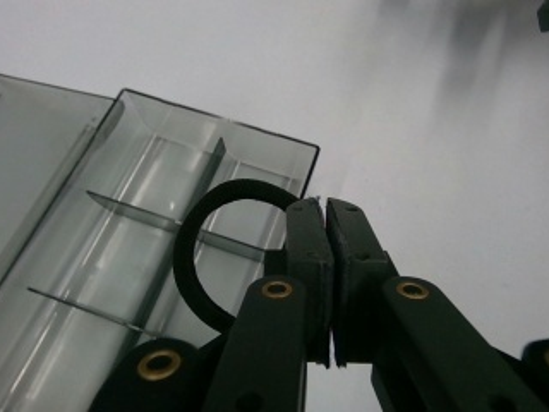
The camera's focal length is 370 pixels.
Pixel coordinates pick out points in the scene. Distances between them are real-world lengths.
- Euclidean the point at 7,340–the point at 230,114: 7.5 inches.
- the point at 7,340 range from camera: 8.1 inches.
- distance between the point at 343,393 and the point at 385,151: 6.2 inches.
- range to the point at 230,114: 10.7 inches.
- the point at 385,151 depth value: 10.2 inches.
- the point at 343,393 depth estimate: 7.8 inches.
- the point at 19,218 range from camera: 9.3 inches.
